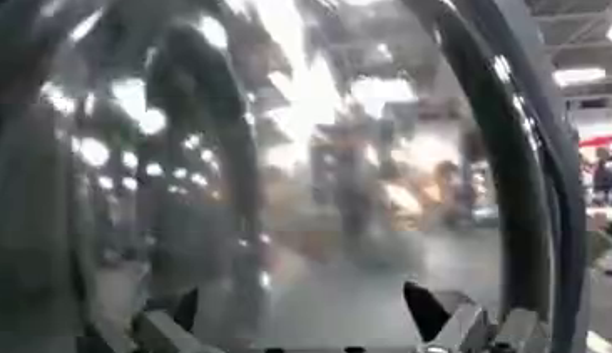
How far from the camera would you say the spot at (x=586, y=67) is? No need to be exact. Around 790cm
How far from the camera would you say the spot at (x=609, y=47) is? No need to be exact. Around 785cm
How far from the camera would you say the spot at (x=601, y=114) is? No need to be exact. Around 784cm
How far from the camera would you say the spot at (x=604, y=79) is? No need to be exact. Around 782cm
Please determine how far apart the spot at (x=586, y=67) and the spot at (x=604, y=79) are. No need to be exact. Around 29cm
